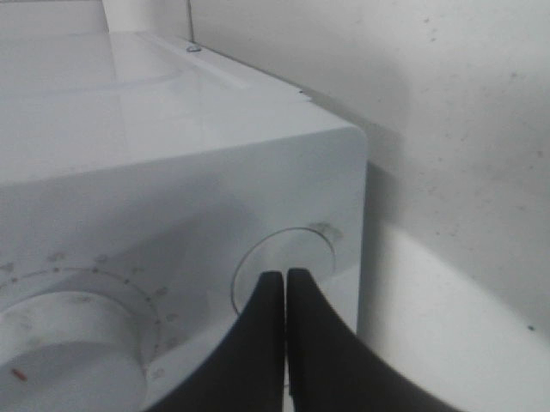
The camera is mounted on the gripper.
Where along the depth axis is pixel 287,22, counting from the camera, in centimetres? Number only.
20.6

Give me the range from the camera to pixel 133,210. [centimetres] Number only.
10.1

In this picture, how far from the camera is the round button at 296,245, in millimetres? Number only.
126

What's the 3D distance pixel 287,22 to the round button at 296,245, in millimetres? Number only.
125

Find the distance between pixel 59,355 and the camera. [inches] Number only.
3.6

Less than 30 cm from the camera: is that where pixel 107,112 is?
yep

